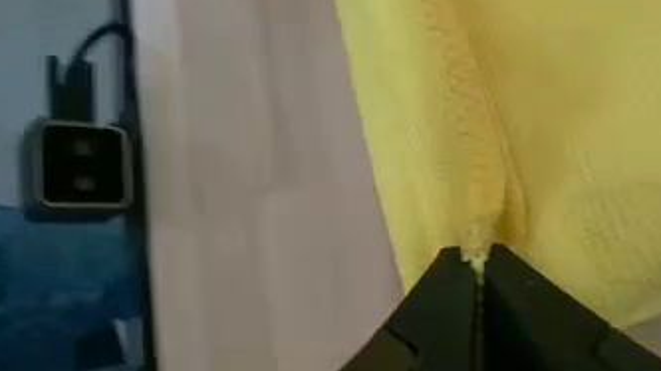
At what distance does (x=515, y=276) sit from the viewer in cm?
8.9

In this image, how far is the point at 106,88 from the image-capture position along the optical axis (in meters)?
0.36

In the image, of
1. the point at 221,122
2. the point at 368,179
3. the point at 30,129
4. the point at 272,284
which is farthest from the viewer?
the point at 30,129

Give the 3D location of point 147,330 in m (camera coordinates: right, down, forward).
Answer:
(-0.086, 0.069, 0.322)

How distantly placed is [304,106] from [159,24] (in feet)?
0.39

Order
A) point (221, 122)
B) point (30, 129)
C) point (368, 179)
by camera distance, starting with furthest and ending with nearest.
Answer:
point (30, 129) > point (221, 122) > point (368, 179)

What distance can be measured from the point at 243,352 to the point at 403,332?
0.675ft

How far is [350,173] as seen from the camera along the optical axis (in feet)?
0.74

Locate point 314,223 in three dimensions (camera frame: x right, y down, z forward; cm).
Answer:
(-0.5, 1.4, 24.0)

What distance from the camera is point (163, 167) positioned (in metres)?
0.32

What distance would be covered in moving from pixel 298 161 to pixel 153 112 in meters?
0.11

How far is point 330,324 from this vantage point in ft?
0.76

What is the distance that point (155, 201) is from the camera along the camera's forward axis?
323 millimetres

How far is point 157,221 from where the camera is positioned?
32.1 centimetres

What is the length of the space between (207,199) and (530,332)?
0.23 meters

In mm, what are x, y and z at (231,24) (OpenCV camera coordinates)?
(-42, -69, 282)

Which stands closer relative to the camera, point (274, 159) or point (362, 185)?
point (362, 185)

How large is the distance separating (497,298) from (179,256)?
239mm

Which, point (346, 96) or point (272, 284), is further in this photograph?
point (272, 284)

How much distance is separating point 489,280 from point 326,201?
0.15 m

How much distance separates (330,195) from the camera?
0.767 ft

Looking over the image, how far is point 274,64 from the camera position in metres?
0.26

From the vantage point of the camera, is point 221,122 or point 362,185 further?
point 221,122
